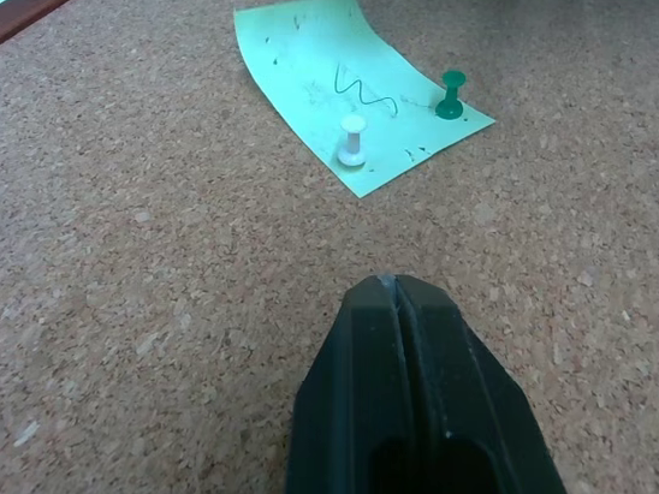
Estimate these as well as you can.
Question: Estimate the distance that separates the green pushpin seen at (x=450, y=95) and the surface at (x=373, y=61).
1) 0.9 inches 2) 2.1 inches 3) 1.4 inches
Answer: 3

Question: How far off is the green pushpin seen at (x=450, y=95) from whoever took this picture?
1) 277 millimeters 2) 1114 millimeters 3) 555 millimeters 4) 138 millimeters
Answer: 4

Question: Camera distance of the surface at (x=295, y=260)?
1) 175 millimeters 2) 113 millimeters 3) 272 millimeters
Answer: 2

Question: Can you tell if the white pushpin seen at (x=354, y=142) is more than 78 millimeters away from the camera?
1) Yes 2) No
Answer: 1

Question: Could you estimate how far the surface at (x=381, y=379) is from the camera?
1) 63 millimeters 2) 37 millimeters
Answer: 1

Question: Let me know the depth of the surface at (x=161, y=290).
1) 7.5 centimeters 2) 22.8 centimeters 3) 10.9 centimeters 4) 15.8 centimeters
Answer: 3

